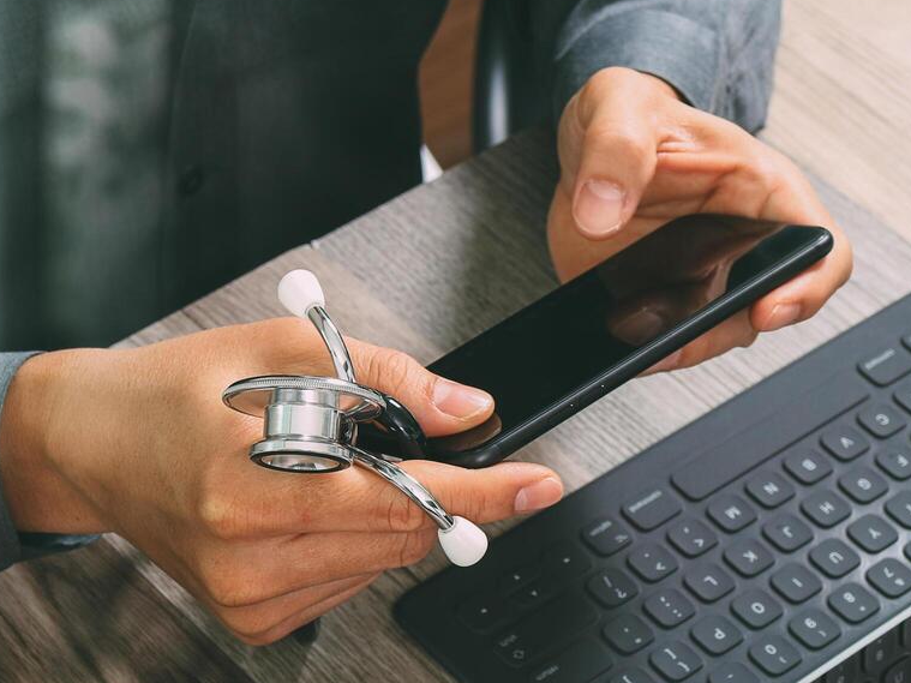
point-to-point distance the shift key near (546, 628)–the black smartphone near (617, 324): 10.0cm
longest side of the black smartphone: 14.5cm
the keyboard key near (768, 436) actual length: 7.1cm
the shift key near (546, 628) longest dimension: 3.4cm
the keyboard key near (768, 436) camera range: 80.8cm
